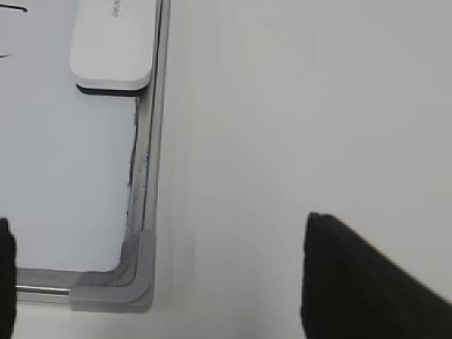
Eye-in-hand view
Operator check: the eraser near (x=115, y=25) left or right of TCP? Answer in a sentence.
The eraser near (x=115, y=25) lies to the gripper's left.
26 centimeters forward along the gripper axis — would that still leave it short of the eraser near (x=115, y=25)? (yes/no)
Yes
